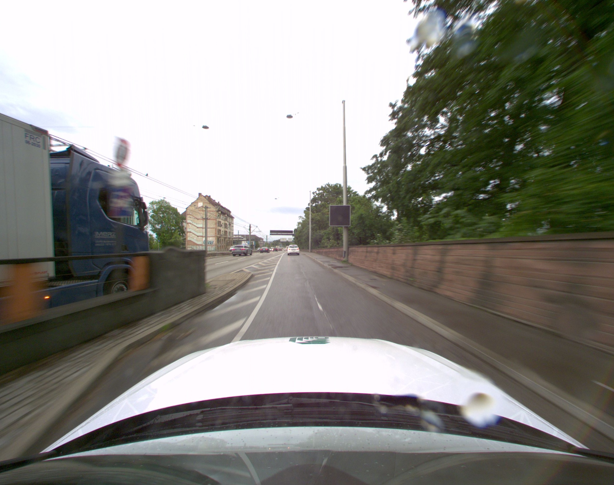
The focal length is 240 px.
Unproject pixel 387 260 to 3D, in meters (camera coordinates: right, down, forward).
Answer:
(3.40, 0.76, 10.22)

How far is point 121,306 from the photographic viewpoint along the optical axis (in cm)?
427

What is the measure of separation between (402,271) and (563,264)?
5272 mm

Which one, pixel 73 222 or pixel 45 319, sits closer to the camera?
pixel 45 319

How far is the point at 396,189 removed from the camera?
17955mm

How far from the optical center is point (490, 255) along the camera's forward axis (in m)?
4.95

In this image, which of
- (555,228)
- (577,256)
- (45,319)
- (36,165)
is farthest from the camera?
(555,228)

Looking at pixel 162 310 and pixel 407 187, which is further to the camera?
pixel 407 187

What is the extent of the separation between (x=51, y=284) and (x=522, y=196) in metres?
10.5

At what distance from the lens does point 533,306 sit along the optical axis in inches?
157

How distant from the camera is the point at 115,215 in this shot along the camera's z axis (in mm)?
4928

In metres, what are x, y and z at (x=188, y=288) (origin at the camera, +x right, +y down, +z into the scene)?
(-3.08, 1.17, 6.27)

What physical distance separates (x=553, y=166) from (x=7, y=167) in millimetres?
11239

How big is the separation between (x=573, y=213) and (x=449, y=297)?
2.79 m

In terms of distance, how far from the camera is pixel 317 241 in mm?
46720

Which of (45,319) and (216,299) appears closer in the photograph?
(45,319)

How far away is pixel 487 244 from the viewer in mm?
5029

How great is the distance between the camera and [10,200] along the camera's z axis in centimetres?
506

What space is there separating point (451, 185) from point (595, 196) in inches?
330

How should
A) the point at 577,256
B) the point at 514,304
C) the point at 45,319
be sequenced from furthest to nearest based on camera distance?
the point at 514,304, the point at 577,256, the point at 45,319

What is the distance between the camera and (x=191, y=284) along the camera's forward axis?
254 inches

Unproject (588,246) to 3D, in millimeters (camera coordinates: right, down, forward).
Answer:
(3809, 54, 3311)

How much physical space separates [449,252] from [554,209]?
2.09m
